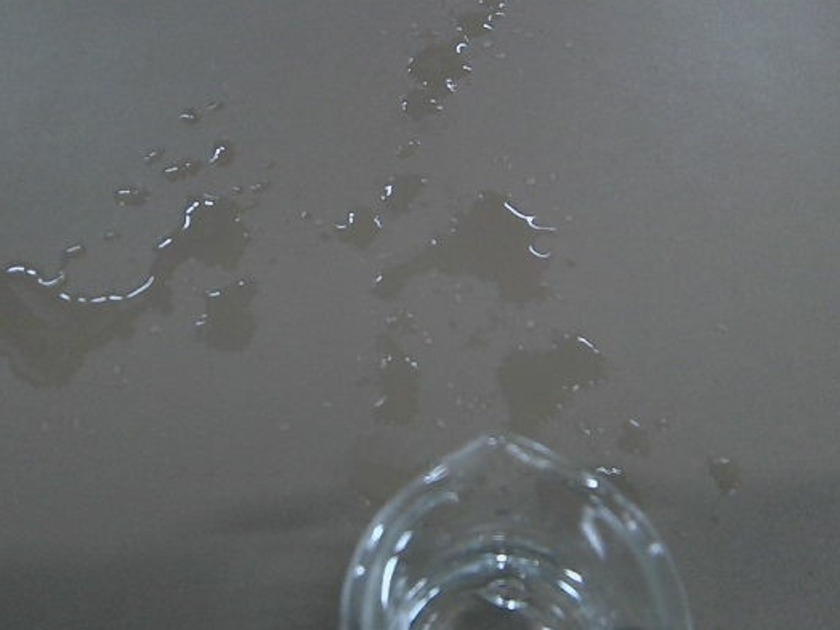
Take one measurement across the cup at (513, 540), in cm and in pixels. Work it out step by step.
True size ≈ 7.1 cm
Endpoints: (359, 540), (661, 540)
Size in the image = 661 - 359 = 302 px
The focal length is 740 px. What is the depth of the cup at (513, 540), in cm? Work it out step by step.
Depth = focal length · true size / size in the image = 740 · 7.1 / 302 = 17.4 cm
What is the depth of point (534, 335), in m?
0.210
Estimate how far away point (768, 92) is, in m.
0.269
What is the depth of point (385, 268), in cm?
22.5
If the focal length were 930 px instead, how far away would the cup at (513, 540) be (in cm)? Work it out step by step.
Depth = focal length · true size / size in the image = 930 · 7.1 / 302 = 21.9 cm
